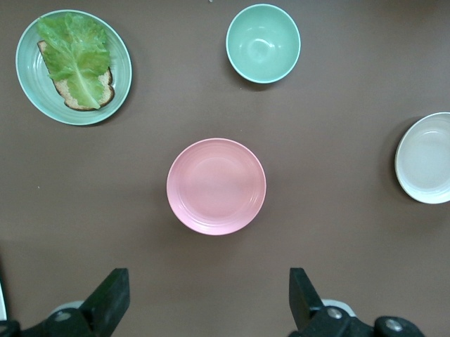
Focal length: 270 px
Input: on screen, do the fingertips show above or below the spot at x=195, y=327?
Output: above
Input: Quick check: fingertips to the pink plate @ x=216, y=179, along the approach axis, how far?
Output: about 403 millimetres
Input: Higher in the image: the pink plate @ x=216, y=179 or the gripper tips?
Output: the pink plate @ x=216, y=179
